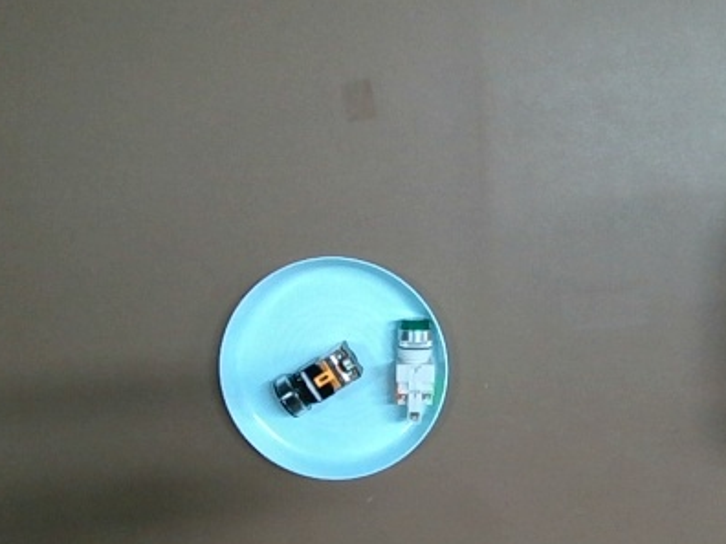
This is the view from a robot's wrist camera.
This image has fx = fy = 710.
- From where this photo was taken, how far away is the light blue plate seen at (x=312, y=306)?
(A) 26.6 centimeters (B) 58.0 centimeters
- (B) 58.0 centimeters
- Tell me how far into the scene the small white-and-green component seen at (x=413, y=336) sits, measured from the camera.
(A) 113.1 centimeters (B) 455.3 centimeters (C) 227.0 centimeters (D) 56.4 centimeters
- (D) 56.4 centimeters
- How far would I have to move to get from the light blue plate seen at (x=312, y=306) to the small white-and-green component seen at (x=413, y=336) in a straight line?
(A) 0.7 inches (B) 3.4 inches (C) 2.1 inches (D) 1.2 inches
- (B) 3.4 inches
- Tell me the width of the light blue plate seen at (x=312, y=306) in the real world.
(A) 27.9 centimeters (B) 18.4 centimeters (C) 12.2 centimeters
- (B) 18.4 centimeters
